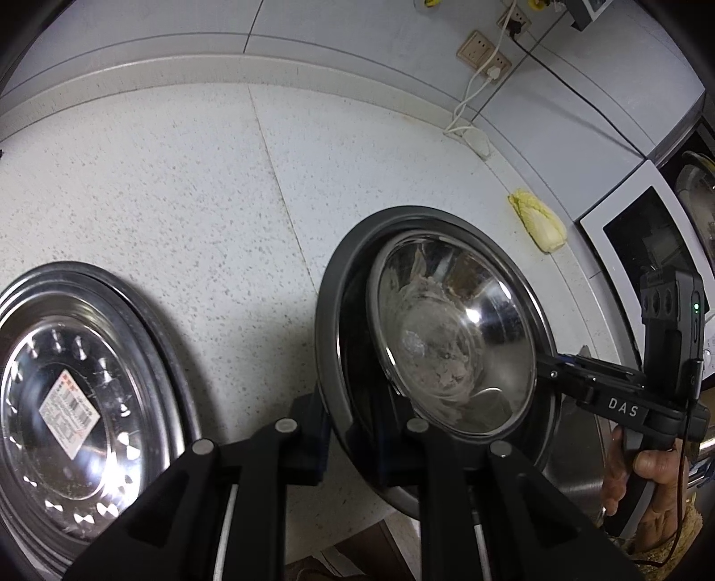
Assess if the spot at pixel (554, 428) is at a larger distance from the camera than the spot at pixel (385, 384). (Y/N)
Y

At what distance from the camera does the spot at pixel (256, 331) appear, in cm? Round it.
I'd say 16 cm.

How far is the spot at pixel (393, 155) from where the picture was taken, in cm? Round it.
Maybe 34 cm.

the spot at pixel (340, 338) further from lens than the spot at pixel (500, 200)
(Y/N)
N

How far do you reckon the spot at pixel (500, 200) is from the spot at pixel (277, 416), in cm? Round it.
Around 53 cm, point to point.

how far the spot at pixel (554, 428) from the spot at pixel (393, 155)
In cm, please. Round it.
Estimated: 36 cm.

